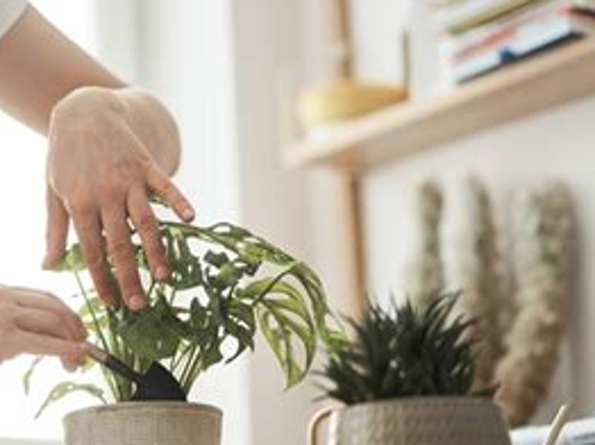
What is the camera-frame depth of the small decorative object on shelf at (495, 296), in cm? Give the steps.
Opposite edges: (523, 190), (521, 426)
Physical span across the line of sight ≈ 34.6 cm
Apparent span = sqrt((523 - 521)^2 + (426 - 190)^2) = 236 px
Focal length ≈ 1520 px
Distance = focal length * physical span / apparent span = 1520 * 34.6 / 236 = 222.8 cm
